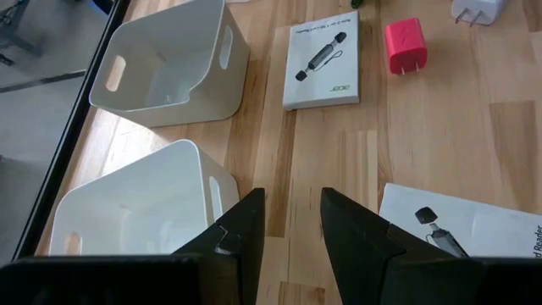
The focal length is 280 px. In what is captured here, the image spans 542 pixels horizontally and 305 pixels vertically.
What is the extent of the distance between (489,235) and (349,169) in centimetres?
12.1

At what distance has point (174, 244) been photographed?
317mm

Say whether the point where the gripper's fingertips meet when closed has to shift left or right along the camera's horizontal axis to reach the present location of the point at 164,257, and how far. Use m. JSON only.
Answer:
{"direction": "left", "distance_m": 0.024}

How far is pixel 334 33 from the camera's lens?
1.039 ft

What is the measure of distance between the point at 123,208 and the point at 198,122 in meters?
0.149

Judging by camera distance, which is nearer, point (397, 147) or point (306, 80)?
point (397, 147)

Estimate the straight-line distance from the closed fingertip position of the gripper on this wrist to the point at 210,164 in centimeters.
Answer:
16.7

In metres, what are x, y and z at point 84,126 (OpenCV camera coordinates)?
(-0.335, -0.050, 0.482)

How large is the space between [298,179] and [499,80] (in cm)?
21.1

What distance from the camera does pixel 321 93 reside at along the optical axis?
0.296 metres

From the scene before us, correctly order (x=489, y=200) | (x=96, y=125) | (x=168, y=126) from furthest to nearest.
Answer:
1. (x=96, y=125)
2. (x=168, y=126)
3. (x=489, y=200)

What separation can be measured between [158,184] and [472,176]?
1.034ft

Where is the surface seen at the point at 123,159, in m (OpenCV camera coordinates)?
(-0.225, 0.007, 0.410)

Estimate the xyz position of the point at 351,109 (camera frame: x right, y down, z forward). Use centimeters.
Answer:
(8.6, -4.9, 29.7)

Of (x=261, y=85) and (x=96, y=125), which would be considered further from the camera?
(x=96, y=125)

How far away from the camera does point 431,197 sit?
0.231 metres

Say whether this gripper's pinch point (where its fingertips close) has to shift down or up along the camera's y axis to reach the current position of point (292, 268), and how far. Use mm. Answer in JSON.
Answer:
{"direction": "down", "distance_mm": 90}

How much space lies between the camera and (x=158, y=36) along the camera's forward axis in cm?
40.7

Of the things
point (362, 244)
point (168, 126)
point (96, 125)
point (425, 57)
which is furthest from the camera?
point (96, 125)

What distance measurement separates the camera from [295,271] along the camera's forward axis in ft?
0.853

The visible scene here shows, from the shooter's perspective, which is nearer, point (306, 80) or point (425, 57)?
point (425, 57)

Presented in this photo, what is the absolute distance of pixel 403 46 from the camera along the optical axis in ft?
0.849

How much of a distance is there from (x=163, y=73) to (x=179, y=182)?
0.716ft

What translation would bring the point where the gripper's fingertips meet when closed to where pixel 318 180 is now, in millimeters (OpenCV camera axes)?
(37, 8, 174)

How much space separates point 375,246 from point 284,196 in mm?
230

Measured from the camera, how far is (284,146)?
1.027 ft

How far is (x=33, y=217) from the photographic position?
43.3cm
